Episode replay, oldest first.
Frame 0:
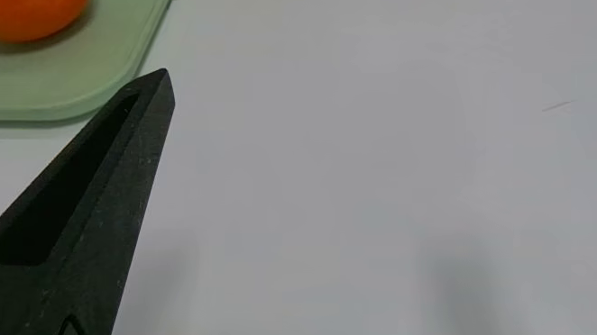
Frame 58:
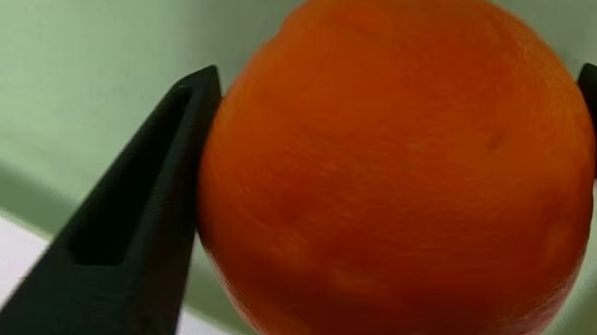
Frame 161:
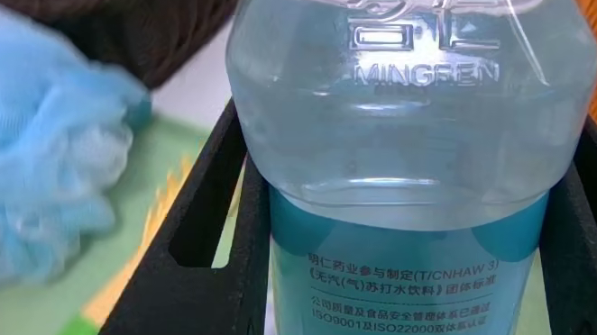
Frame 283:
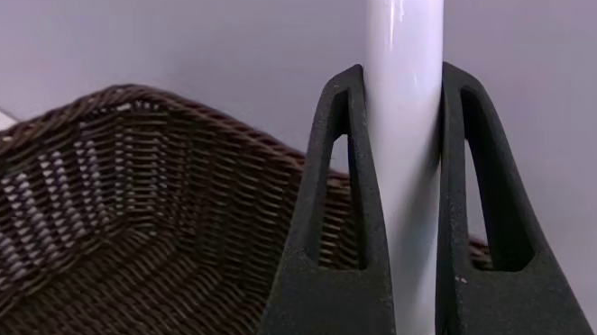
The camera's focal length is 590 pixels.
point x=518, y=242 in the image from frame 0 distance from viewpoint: 21.0 cm
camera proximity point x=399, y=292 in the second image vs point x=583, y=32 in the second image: Point x=399, y=292 in the second image
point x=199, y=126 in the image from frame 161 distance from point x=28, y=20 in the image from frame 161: 12.9 cm
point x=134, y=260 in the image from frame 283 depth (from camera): 44.1 cm
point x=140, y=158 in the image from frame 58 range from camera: 10.5 cm
